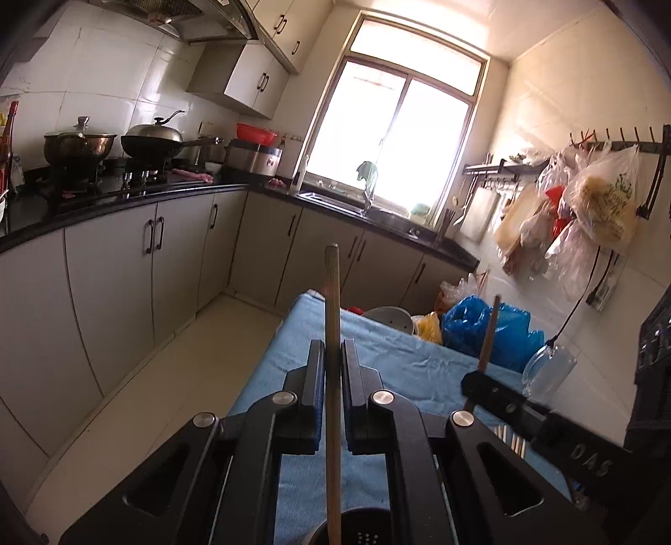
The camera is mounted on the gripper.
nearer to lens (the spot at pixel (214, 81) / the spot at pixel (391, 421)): the spot at pixel (391, 421)
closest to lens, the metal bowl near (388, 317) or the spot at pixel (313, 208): the metal bowl near (388, 317)
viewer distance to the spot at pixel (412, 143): 175.0 centimeters
